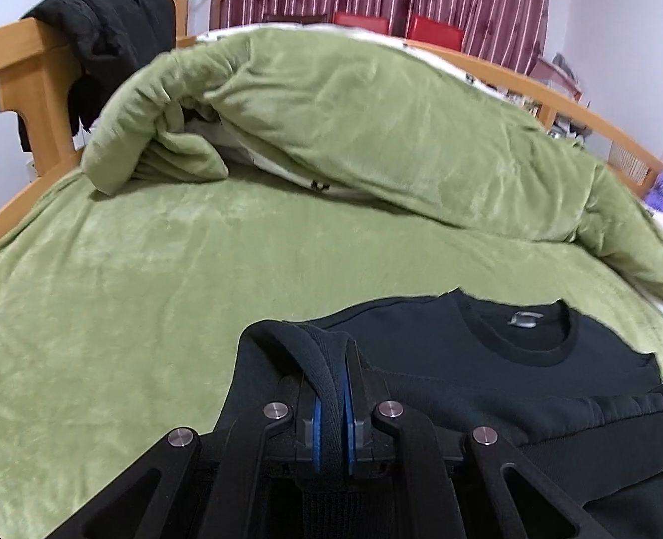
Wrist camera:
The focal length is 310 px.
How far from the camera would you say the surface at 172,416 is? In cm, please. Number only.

19.9

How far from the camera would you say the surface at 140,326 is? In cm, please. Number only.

25.6

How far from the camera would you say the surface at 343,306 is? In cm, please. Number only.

30.5

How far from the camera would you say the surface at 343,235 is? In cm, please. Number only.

39.1

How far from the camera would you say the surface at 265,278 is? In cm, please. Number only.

32.2

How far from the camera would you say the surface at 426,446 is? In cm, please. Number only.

6.2

